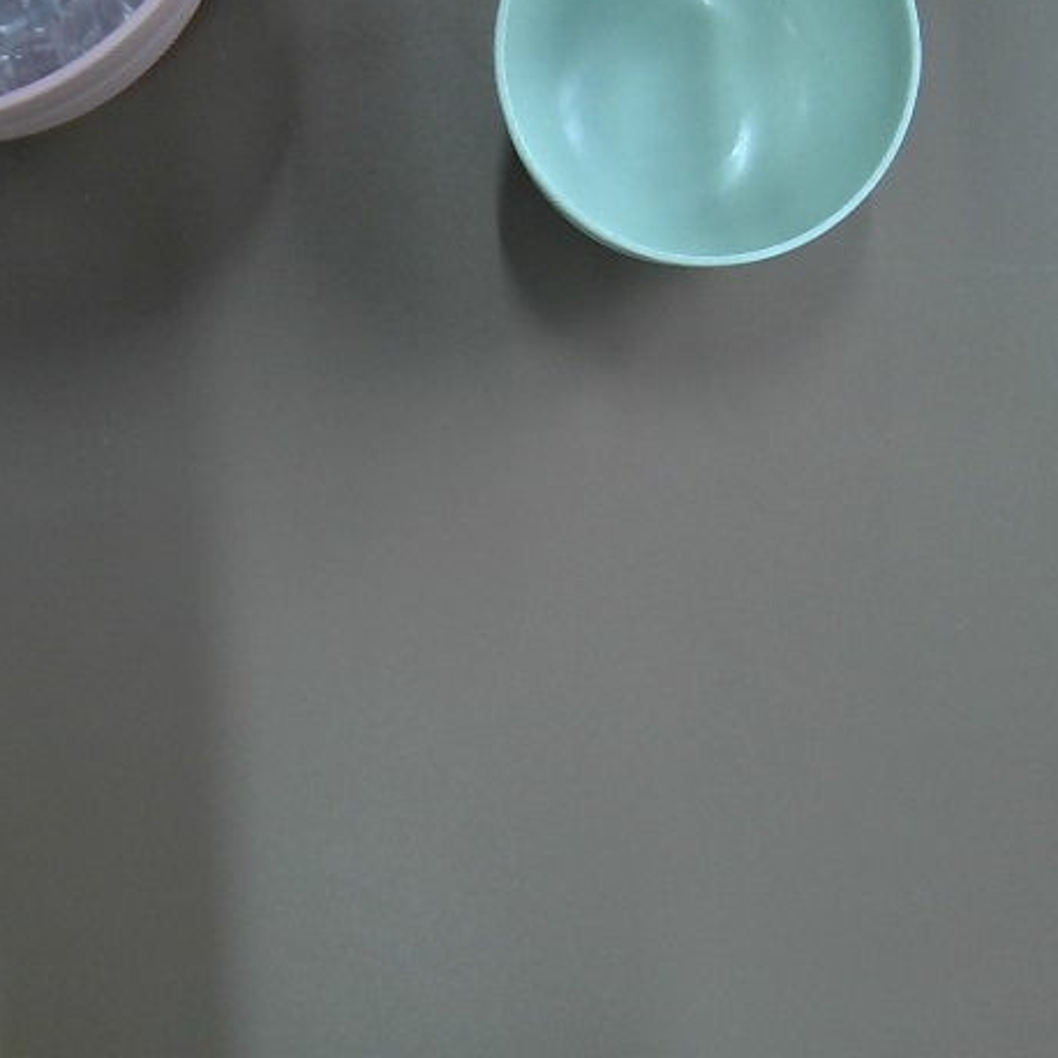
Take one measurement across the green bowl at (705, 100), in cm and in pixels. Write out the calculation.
Physical size ≈ 13.0 cm
Opposite edges: (502, 107), (911, 107)
Size in pixels = 911 - 502 = 409 px
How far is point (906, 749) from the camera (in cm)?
39.9
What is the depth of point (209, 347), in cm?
38.8
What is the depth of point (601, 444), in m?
0.393
